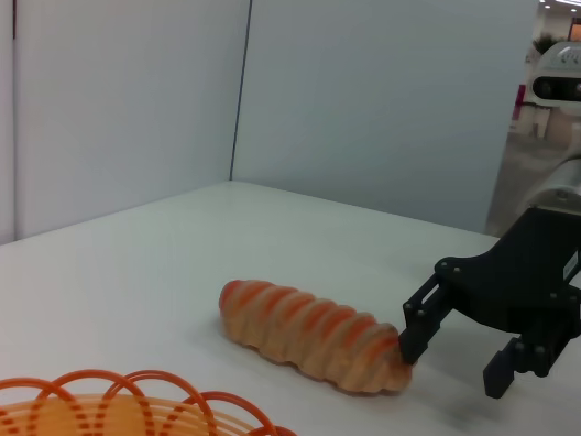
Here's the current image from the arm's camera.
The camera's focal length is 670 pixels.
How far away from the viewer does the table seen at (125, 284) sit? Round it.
51 centimetres
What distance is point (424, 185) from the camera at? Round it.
81 centimetres
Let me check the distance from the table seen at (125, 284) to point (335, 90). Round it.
41 centimetres
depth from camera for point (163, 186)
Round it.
74 centimetres
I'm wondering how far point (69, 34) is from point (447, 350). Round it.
40 centimetres
